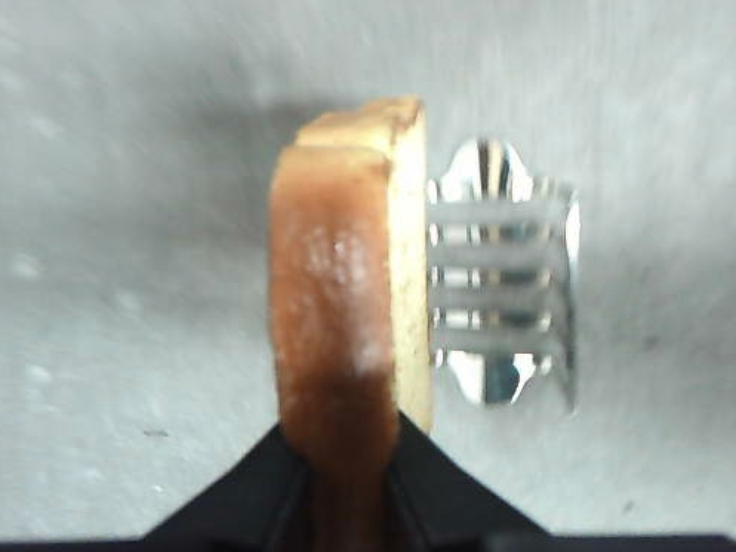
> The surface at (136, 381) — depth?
38.6cm
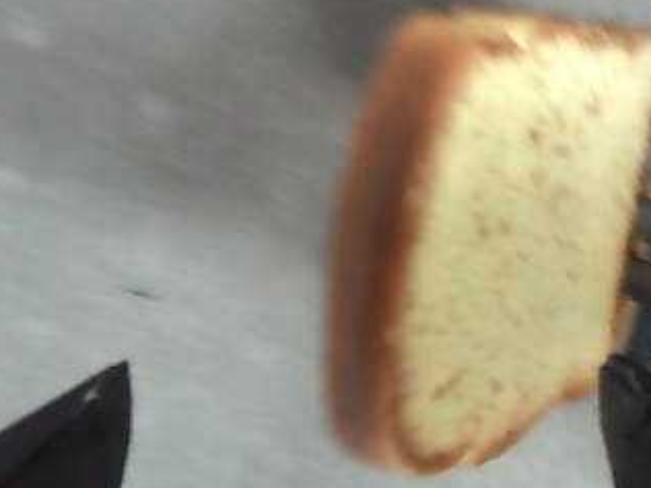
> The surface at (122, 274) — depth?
40.7cm
